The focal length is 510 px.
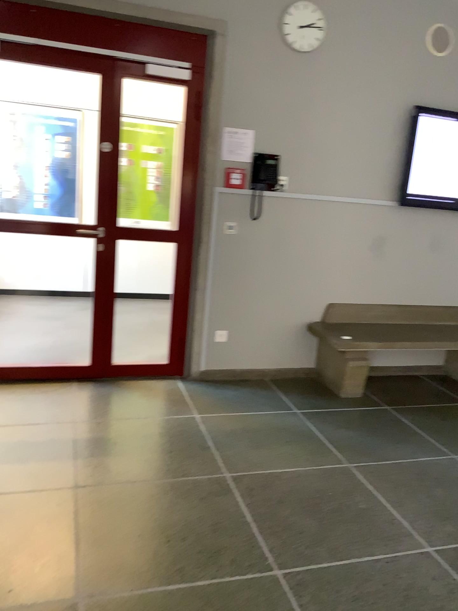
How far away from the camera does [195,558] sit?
1.96 meters

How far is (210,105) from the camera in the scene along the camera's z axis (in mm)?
3461

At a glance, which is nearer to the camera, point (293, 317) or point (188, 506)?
point (188, 506)

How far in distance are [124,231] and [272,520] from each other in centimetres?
214

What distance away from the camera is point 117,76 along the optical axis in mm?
3258

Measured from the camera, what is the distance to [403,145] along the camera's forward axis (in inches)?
152

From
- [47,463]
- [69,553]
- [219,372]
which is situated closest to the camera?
[69,553]

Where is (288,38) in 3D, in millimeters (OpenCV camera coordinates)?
(409, -1758, 3432)

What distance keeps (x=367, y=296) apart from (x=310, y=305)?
0.50 m

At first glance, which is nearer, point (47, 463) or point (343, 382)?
point (47, 463)

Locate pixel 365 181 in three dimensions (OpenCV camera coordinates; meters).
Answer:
(1.05, -0.90, 3.88)

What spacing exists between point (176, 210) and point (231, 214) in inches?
15.6

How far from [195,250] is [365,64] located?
182cm

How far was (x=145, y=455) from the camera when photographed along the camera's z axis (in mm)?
2664

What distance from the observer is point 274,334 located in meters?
3.96

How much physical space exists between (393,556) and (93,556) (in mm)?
1195

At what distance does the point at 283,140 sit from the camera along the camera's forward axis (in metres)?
3.64

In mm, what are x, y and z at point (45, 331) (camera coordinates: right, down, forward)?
(-1291, 233, 3592)

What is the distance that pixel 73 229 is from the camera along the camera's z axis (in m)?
3.43

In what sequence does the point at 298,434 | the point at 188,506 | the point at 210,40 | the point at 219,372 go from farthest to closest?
the point at 219,372 > the point at 210,40 > the point at 298,434 > the point at 188,506

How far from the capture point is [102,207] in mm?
3426

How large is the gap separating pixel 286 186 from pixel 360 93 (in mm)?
864
